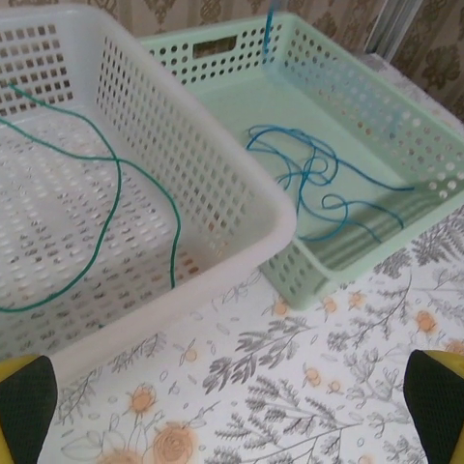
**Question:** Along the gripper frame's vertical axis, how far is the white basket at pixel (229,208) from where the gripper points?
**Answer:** Down 47 mm

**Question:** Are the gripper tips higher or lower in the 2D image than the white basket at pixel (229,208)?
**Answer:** Lower

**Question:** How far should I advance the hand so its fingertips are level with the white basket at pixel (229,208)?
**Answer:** 222 mm

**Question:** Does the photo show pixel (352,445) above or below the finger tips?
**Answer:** Below

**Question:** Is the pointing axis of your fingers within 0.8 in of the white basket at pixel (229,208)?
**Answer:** Nope

